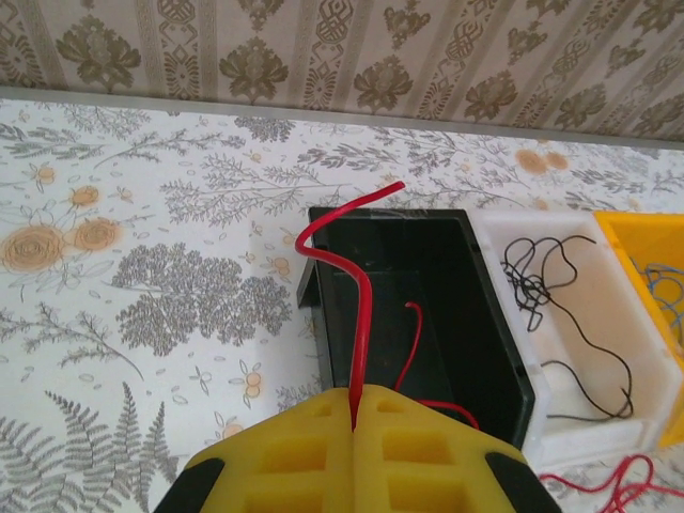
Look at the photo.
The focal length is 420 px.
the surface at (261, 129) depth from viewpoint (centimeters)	41.4
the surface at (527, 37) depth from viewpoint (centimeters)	44.5
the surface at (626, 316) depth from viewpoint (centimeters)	31.4
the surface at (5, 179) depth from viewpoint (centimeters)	32.1
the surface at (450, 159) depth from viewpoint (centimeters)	46.0
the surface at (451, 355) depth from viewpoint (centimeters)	31.5
